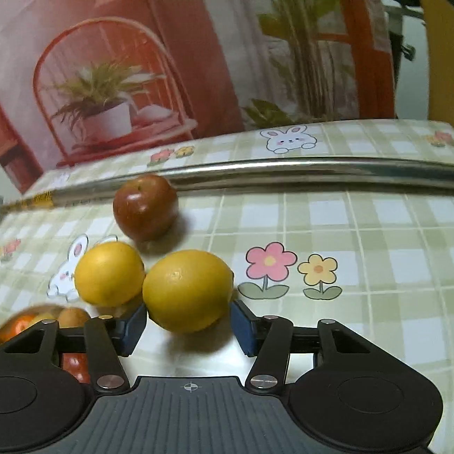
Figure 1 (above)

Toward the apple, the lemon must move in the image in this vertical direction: up.
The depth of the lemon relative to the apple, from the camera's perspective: closer.
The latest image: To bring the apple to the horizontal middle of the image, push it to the right.
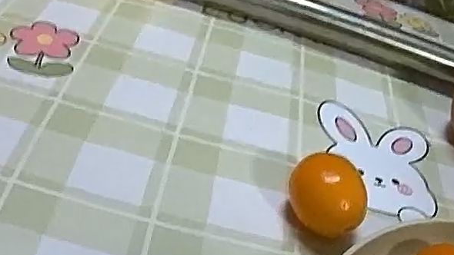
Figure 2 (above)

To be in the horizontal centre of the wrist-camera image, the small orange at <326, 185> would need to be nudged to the left.
